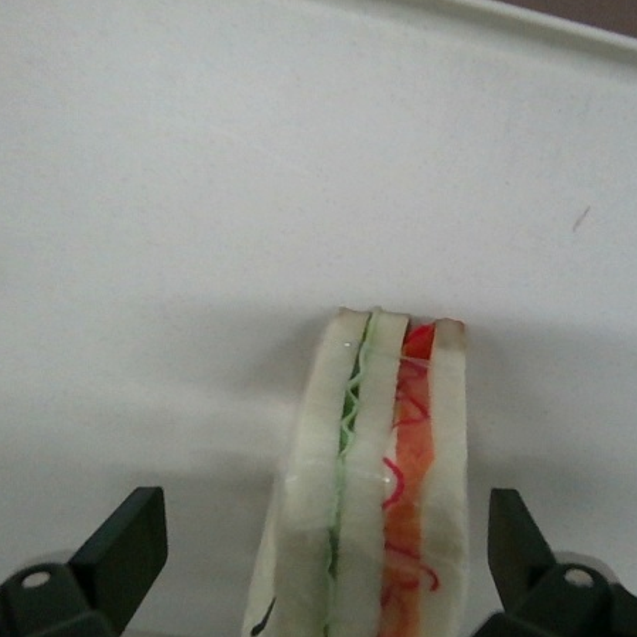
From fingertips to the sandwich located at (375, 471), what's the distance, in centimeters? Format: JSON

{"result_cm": 4.7}

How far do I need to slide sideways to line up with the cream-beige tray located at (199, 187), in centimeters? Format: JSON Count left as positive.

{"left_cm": 4.5}

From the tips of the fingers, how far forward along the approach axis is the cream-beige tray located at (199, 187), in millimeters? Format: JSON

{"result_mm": 36}

